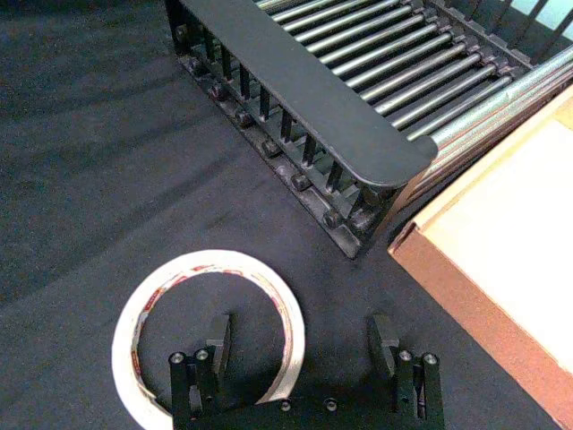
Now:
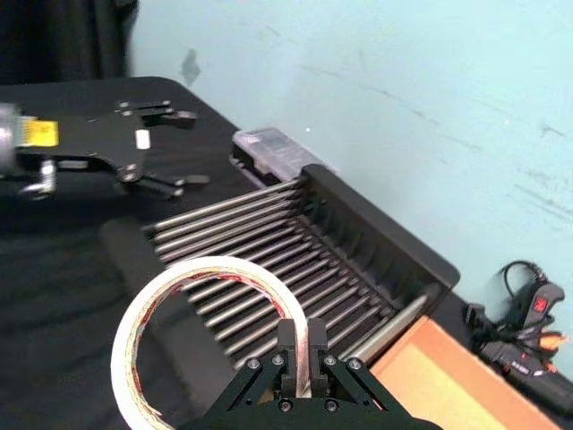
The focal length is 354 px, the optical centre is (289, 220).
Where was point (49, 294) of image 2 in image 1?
[97, 72]
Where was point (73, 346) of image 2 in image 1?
[134, 122]
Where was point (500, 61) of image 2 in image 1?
out of view
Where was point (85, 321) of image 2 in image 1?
[143, 98]
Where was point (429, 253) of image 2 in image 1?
out of view
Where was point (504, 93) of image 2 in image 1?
out of view
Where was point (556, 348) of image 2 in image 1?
out of view
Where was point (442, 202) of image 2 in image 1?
out of view
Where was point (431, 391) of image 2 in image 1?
out of view
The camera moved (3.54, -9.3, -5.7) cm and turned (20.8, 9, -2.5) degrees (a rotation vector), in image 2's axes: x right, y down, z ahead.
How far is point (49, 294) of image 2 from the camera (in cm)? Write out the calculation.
In image 1: (97, 72)
Lens distortion: small
Without the rotation = (97, 72) rotated by (-20.8, -9, 2.5) degrees = (43, 192)
Disparity in y = 192 − 294 = -102 px
Pixels from centre = 192 − 220 = -28 px
Depth = (focal length × move down − pixels from centre × move ahead) / disparity = (354 × (-9.3) − (-28) × (-5.7)) / (-102) = (-3292.2 − 159.6) / (-102) = -3451.8 / (-102) = 33.8 cm
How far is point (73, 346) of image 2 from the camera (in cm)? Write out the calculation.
In image 1: (134, 122)
Lens distortion: small
Without the rotation = (134, 122) rotated by (-20.8, -9, 2.5) degrees = (71, 242)
Disparity in y = 242 − 346 = -104 px
Pixels from centre = 242 − 220 = 22 px
Depth = (focal length × move down − pixels from centre × move ahead) / disparity = (354 × (-9.3) − 22 × (-5.7)) / (-104) = (-3292.2 − (-125.4)) / (-104) = -3166.8 / (-104) = 30.5 cm
